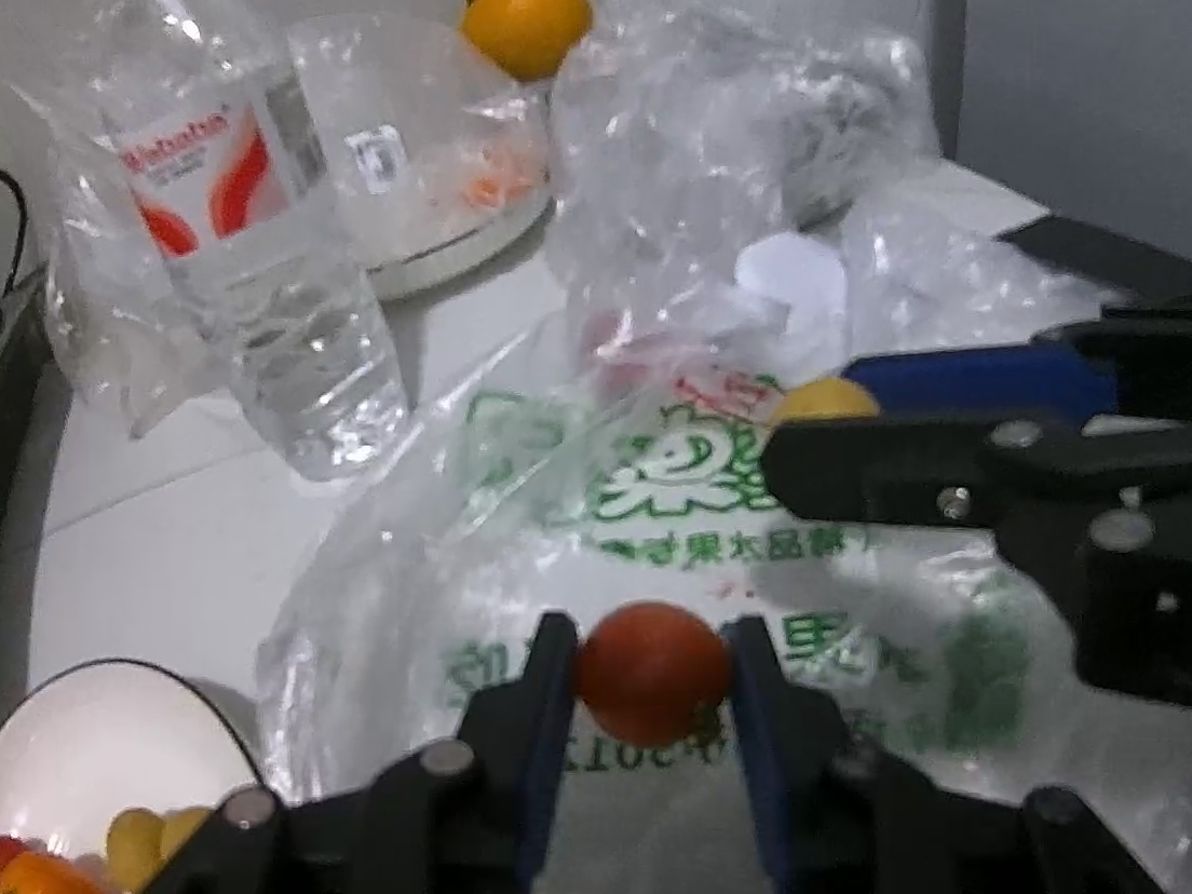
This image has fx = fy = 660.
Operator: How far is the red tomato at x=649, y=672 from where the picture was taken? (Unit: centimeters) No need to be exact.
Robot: I'd estimate 11 cm.
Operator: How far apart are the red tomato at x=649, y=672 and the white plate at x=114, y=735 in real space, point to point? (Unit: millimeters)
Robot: approx 188 mm
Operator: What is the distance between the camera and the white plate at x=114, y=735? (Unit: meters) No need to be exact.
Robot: It's roughly 0.15 m from the lens.
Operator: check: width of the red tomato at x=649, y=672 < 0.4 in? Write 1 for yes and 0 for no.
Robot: 0
